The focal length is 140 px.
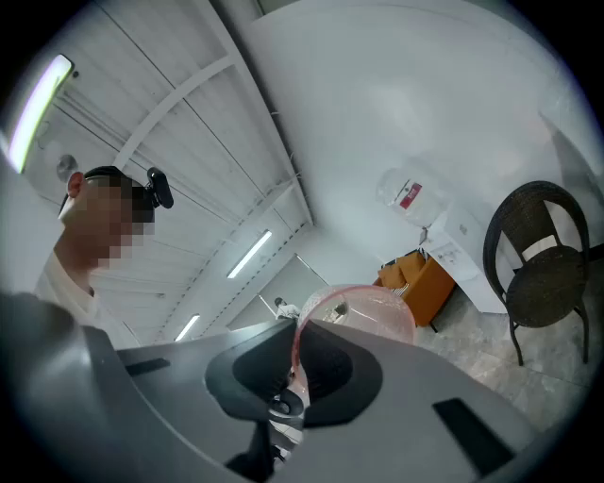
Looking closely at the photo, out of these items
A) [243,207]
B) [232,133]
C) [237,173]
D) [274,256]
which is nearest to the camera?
[232,133]

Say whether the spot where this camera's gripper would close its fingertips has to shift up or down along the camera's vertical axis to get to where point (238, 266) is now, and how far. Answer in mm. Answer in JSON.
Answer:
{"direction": "down", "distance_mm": 297}

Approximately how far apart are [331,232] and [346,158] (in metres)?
2.504

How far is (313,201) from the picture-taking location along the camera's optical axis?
2.926m

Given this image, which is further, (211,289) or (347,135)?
(211,289)

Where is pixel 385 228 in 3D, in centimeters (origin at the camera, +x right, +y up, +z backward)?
(112.1, 23.6, -167.3)

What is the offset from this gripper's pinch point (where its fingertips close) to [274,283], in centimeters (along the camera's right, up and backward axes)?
(-72.2, -102.8, -400.4)

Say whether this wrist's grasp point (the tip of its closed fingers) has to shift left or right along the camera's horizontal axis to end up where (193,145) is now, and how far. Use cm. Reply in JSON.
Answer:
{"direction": "left", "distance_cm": 106.5}

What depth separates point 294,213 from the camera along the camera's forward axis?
3413 millimetres

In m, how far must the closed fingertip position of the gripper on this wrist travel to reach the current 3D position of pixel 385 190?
1.034

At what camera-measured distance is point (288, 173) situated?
2135 millimetres

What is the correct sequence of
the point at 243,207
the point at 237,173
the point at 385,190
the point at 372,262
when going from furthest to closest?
the point at 372,262 → the point at 243,207 → the point at 237,173 → the point at 385,190

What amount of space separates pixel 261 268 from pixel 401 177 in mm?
3911

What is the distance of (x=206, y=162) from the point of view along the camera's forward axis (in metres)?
1.305

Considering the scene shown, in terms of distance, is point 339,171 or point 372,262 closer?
point 339,171

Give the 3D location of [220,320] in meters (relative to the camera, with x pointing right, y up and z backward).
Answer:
(-2.526, -2.364, -3.968)

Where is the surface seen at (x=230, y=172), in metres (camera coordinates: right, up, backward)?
(-0.877, 0.966, -1.615)

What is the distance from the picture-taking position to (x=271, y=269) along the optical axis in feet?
13.398

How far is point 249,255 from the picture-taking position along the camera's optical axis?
247.5 centimetres

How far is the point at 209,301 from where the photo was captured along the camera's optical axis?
3108 millimetres

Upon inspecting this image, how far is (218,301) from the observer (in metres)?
3.432

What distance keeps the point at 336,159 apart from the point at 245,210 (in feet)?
5.258

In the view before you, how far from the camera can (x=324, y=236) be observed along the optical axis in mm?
3861

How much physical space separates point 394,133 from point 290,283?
383.5cm

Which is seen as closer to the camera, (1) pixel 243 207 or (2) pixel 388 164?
(2) pixel 388 164

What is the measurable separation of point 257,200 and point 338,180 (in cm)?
134.5

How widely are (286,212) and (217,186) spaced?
1703 millimetres
